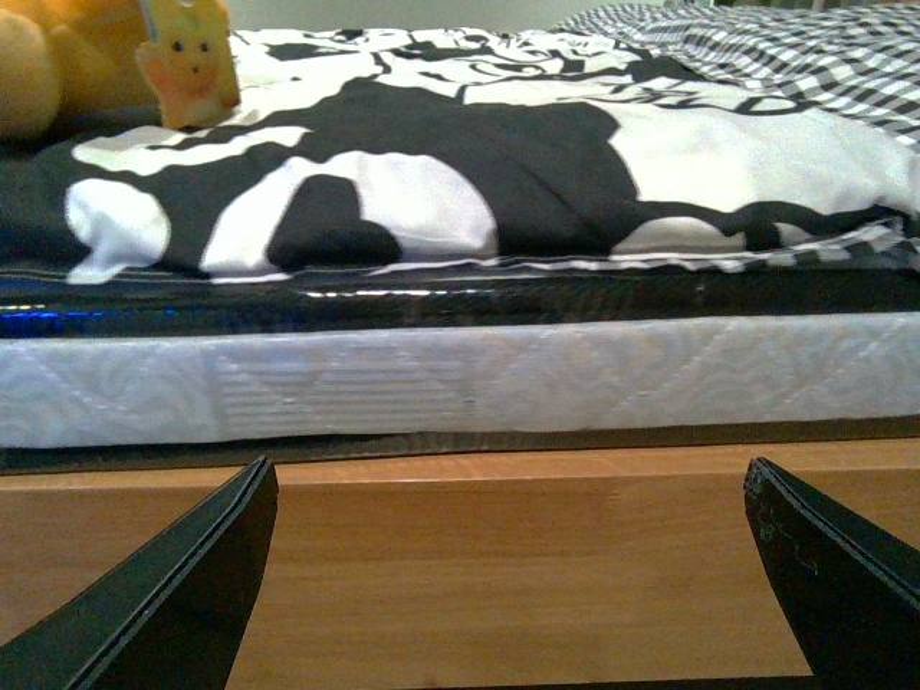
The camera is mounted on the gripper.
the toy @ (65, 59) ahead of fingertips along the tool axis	252 millimeters
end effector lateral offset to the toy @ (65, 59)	213 millimeters to the left
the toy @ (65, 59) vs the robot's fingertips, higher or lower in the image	higher
